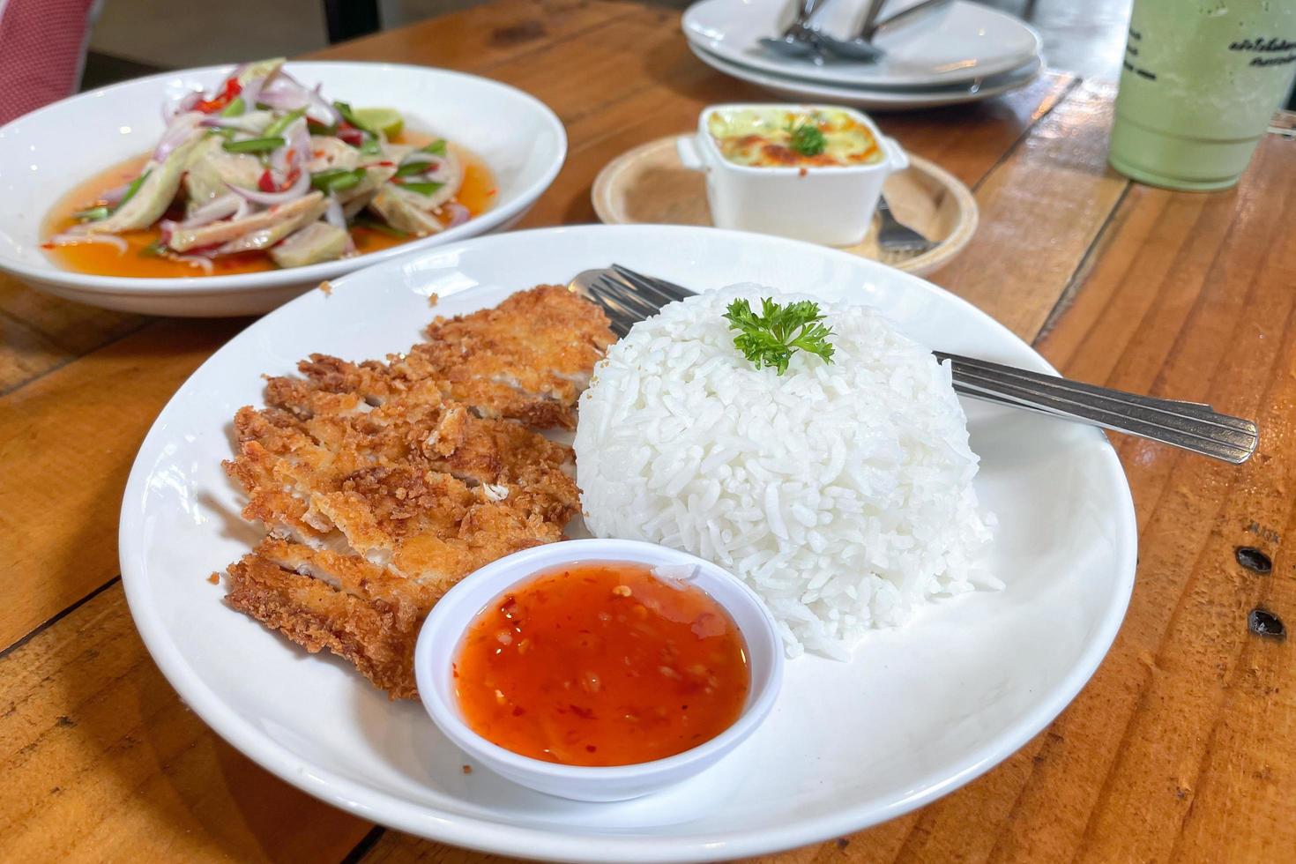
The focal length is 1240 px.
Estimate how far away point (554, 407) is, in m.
0.362
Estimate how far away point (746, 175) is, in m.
0.451
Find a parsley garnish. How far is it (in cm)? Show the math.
Pixel: (779, 331)
Edge pixels: (730, 326), (831, 334)
Size in pixels = sqrt((831 - 730)^2 + (334 - 326)^2) = 101 px
Physical size: about 2.6 cm
Distance from the camera = focal length * physical size / size in pixels = 1240 * 2.6 / 101 = 31.9 cm
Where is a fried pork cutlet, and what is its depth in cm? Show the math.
Pixel: (408, 478)
Edge pixels: (256, 618), (592, 307)
Size in pixels = sqrt((592 - 256)^2 + (618 - 307)^2) = 458 px
Physical size: about 12.1 cm
Distance from the camera = focal length * physical size / size in pixels = 1240 * 12.1 / 458 = 32.8 cm
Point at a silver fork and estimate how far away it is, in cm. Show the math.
Pixel: (986, 378)
Edge pixels: (572, 280), (1256, 441)
Size in pixels = sqrt((1256 - 572)^2 + (441 - 280)^2) = 703 px
Physical size: about 18.6 cm
Distance from the camera = focal length * physical size / size in pixels = 1240 * 18.6 / 703 = 32.8 cm
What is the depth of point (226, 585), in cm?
29.4
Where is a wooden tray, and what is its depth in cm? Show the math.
Pixel: (686, 202)
Edge pixels: (595, 184), (976, 220)
Size in pixels = sqrt((976 - 595)^2 + (220 - 184)^2) = 383 px
Physical size: about 15.3 cm
Distance from the camera = focal length * physical size / size in pixels = 1240 * 15.3 / 383 = 49.5 cm
